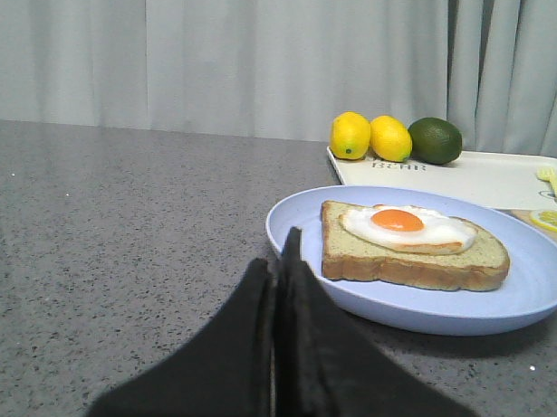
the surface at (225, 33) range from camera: 72 cm
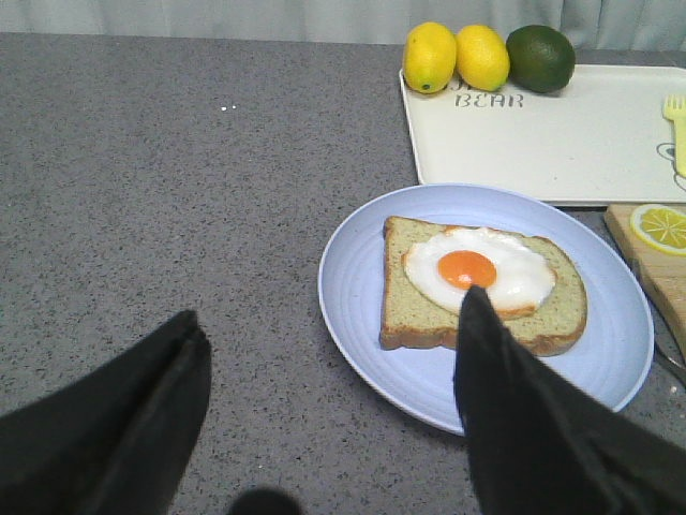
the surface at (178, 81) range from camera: 63 cm
